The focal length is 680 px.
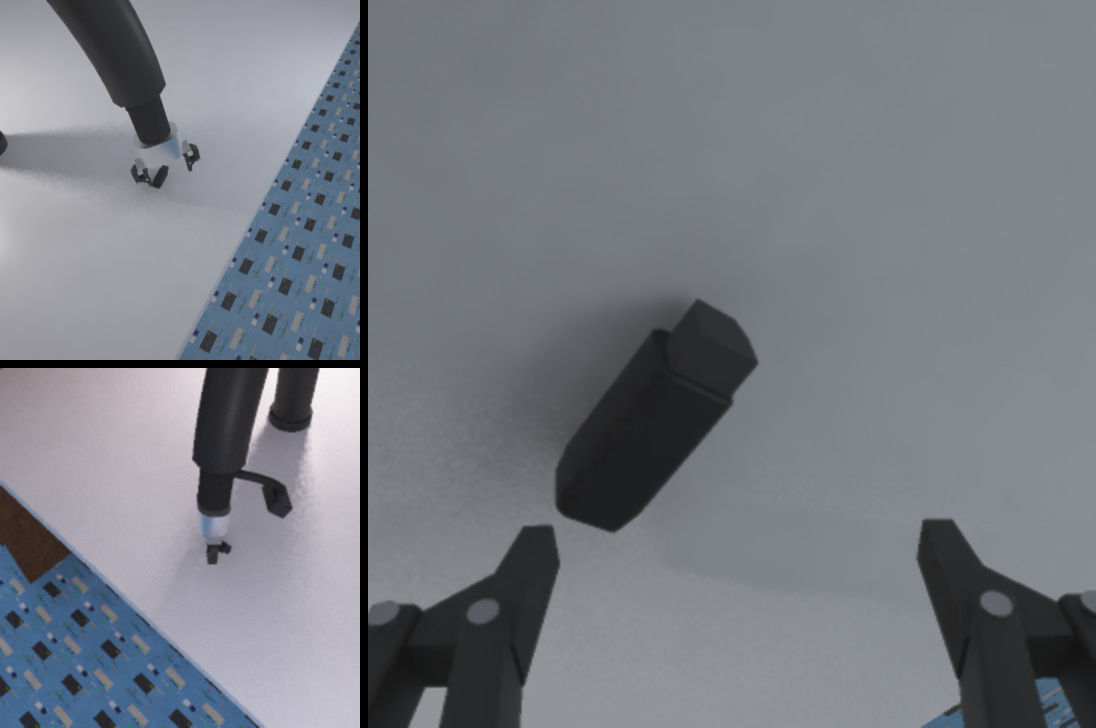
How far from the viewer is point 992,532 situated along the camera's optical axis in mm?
178

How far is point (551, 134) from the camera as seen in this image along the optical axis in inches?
3.94

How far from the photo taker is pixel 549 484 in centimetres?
13.8

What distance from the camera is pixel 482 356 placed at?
118 millimetres

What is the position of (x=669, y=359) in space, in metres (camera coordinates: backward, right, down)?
(-0.113, -0.010, -0.001)

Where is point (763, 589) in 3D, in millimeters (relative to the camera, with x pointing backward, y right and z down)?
(-172, 8, 57)

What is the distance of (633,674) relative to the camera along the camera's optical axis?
181 millimetres

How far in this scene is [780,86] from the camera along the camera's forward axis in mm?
103

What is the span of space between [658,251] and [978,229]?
0.193ft

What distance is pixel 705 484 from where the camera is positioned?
0.482 feet

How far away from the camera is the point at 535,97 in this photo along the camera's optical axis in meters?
0.097

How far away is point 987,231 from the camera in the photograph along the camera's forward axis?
0.411ft

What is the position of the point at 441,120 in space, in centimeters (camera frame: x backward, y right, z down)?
(-9.6, -4.1, -3.5)

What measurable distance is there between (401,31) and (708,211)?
0.049m
